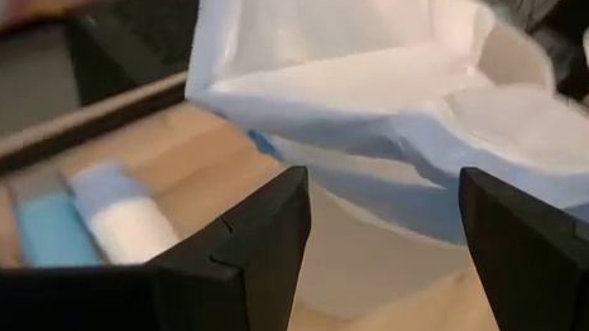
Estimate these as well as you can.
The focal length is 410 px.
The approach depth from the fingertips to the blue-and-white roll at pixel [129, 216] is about 236 millimetres.
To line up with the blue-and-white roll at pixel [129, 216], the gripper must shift left.
